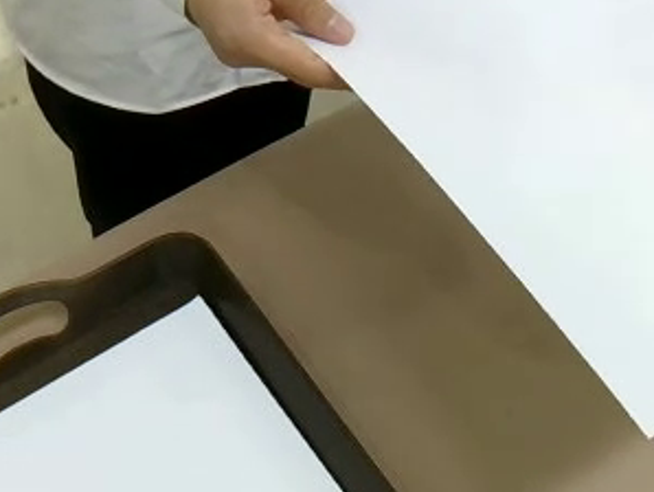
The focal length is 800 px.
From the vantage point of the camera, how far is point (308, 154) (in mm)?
596

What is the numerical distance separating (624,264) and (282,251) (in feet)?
0.821

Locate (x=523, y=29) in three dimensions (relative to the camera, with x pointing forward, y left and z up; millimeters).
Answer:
(411, -106, 118)

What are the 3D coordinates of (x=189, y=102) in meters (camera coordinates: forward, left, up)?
(0.718, 0.125, 0.134)

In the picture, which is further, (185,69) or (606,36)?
(185,69)

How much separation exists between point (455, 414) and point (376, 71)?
0.230 m

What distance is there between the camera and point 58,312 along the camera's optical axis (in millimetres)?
502

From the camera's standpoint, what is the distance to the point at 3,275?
1.446 m

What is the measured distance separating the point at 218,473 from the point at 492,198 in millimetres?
232

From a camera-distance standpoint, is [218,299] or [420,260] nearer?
[218,299]

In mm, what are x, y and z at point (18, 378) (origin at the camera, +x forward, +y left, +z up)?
(477, 198, -82)

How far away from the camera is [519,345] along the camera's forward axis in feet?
1.754

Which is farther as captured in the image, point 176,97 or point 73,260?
point 176,97

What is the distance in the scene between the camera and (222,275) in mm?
508

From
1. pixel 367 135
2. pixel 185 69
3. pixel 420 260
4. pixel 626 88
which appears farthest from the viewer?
pixel 185 69

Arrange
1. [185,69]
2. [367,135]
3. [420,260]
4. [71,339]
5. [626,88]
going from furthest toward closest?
[185,69], [367,135], [420,260], [71,339], [626,88]

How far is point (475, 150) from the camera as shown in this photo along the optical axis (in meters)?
0.392

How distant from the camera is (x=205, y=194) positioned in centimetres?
56.8

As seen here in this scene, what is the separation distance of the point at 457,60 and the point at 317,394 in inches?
8.37

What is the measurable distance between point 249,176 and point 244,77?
186mm

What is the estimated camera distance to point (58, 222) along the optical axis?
59.54 inches

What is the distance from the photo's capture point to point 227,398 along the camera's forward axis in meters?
0.488

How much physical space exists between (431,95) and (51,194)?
1295 millimetres
